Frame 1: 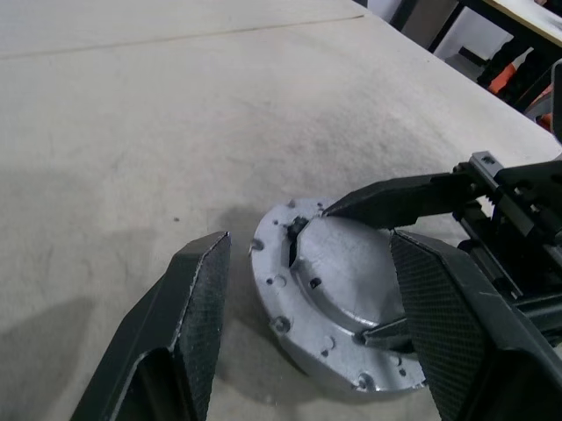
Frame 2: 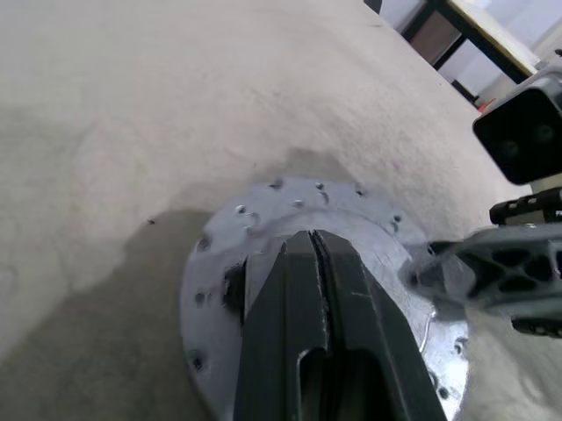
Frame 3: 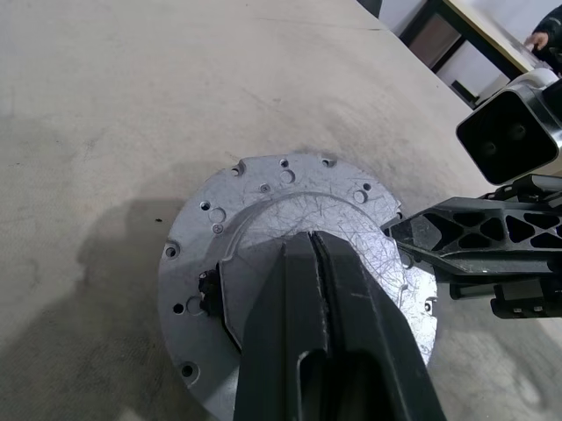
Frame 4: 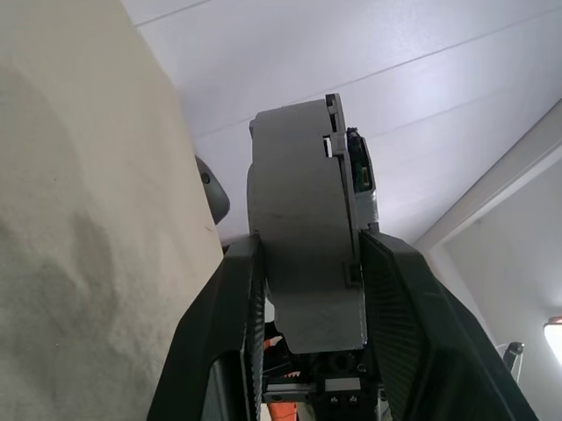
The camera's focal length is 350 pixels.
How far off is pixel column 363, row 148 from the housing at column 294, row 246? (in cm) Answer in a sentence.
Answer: The distance separating the housing at column 294, row 246 and pixel column 363, row 148 is roughly 4.5 centimetres.
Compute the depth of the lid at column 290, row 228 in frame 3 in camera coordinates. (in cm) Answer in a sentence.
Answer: The camera is separated from the lid at column 290, row 228 in frame 3 by 10.4 centimetres.
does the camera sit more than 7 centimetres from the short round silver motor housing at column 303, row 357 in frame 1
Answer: Yes.
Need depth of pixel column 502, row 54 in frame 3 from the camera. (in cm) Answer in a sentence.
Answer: The distance from the camera to pixel column 502, row 54 in frame 3 comes out to 110.8 centimetres.
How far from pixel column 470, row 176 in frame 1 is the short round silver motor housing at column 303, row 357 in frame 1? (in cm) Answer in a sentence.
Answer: Pixel column 470, row 176 in frame 1 lies at a distance from the short round silver motor housing at column 303, row 357 in frame 1 of about 9.6 centimetres.
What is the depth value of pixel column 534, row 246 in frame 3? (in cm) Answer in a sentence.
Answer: Looking through the camera, pixel column 534, row 246 in frame 3 is about 11.8 centimetres away.
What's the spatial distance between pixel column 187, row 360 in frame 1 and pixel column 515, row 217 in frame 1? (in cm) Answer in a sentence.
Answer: From pixel column 187, row 360 in frame 1 to pixel column 515, row 217 in frame 1 it is 11.0 centimetres.
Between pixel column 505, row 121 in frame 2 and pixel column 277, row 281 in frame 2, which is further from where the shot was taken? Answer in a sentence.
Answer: Between pixel column 277, row 281 in frame 2 and pixel column 505, row 121 in frame 2, the object deeper in the scene is pixel column 505, row 121 in frame 2.
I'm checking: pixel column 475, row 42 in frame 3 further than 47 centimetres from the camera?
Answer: Yes.
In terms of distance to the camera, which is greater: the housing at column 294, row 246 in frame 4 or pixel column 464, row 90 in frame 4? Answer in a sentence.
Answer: For the housing at column 294, row 246 in frame 4 versus pixel column 464, row 90 in frame 4, the deeper object is pixel column 464, row 90 in frame 4.
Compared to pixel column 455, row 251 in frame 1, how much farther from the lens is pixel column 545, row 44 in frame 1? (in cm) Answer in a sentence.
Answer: Measured from the camera, pixel column 545, row 44 in frame 1 sits behind pixel column 455, row 251 in frame 1 by 93.3 centimetres.
